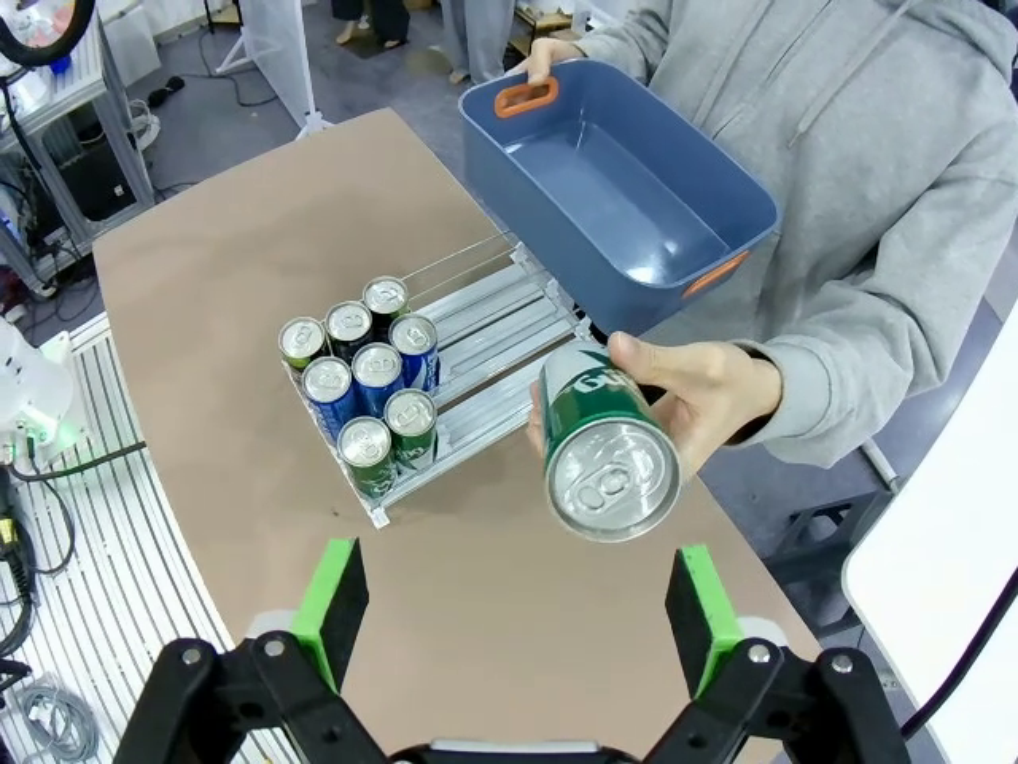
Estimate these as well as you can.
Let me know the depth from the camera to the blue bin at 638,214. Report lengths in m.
0.57 metres
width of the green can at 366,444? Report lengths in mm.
47 millimetres
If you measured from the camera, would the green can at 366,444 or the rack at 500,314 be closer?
the green can
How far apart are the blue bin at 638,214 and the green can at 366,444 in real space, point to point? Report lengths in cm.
36 centimetres
